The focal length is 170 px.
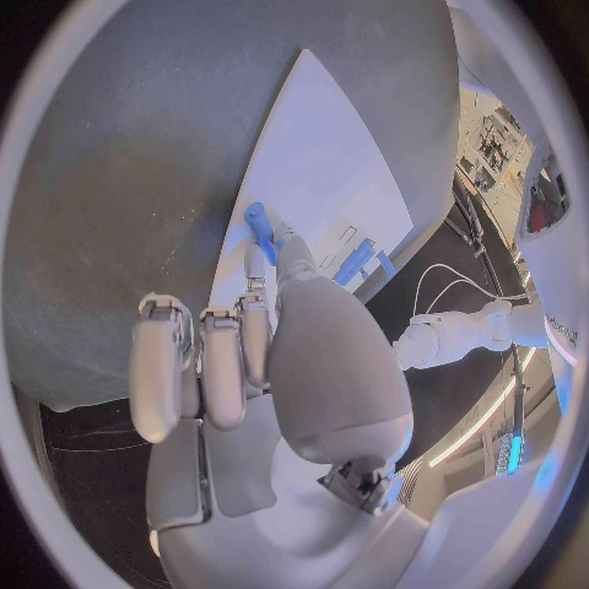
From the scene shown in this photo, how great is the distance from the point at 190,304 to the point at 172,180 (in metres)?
0.106

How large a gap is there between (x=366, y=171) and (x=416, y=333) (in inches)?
13.53

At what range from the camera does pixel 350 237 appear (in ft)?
0.573

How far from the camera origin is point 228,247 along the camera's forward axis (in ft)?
0.396

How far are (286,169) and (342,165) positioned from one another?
50 mm

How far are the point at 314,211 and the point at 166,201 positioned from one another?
0.114m

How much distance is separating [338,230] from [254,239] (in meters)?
0.095

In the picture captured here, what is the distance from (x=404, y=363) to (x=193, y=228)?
17.20 inches

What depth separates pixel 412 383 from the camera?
2.340 ft

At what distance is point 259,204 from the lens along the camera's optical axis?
0.104 metres

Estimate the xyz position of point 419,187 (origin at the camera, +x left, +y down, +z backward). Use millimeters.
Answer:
(-211, -138, -197)

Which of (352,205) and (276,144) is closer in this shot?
(276,144)

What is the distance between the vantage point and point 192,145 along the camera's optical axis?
63 mm

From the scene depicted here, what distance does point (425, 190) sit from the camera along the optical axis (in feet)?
0.704

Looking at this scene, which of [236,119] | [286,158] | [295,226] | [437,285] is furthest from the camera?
[437,285]

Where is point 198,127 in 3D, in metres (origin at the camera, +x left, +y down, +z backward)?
(0.044, -0.065, -0.058)

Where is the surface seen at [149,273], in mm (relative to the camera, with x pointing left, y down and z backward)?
(105, -12, -99)

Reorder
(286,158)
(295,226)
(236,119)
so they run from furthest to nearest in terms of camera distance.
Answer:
(295,226), (286,158), (236,119)

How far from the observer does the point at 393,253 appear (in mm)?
369

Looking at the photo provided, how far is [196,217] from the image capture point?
94mm

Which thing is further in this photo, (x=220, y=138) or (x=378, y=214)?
(x=378, y=214)

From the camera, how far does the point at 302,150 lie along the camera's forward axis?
9.1 centimetres

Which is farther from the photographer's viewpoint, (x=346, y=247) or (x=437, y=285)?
(x=437, y=285)
